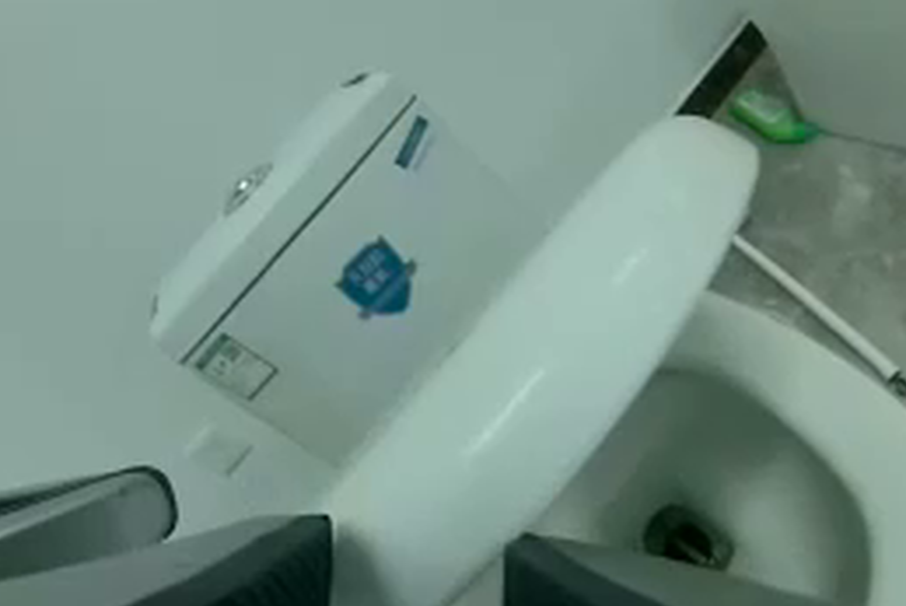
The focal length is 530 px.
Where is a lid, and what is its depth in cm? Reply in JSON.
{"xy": [320, 155], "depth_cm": 44.5}
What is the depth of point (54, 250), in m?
0.711
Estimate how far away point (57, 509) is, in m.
0.115
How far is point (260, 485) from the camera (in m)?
0.954
